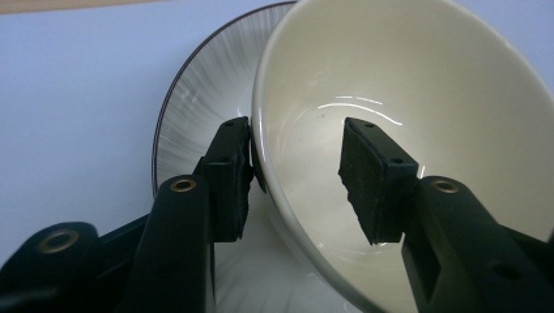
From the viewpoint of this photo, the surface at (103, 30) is 5.9 in away.
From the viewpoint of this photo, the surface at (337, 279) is 2.9 in away.
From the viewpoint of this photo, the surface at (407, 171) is 2.8 in away.
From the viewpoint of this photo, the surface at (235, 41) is 5.3 in away.
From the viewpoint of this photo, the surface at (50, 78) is 5.3 in away.
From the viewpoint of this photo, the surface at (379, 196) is 2.9 in away.
